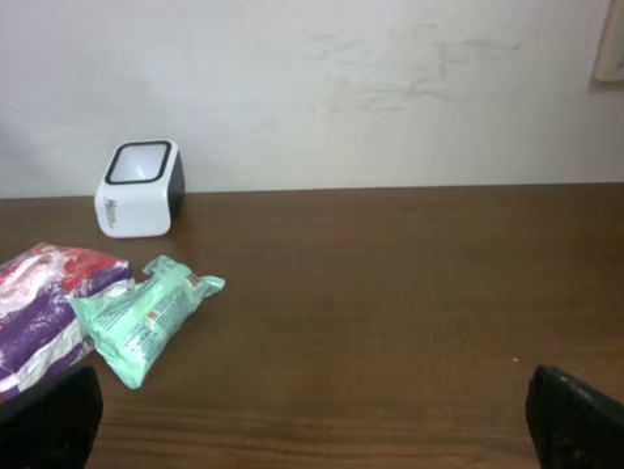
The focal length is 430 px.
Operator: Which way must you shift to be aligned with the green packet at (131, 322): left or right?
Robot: Left.
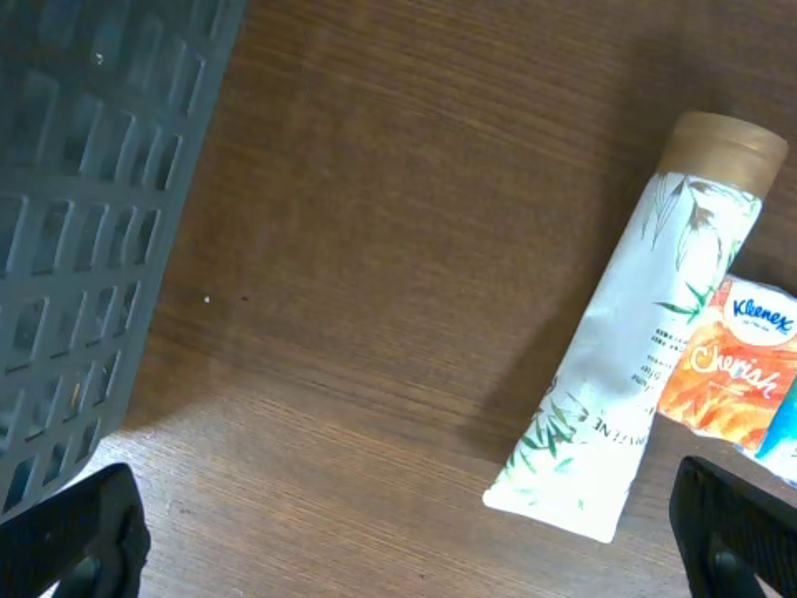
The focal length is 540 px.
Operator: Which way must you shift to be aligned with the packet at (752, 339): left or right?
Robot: Right.
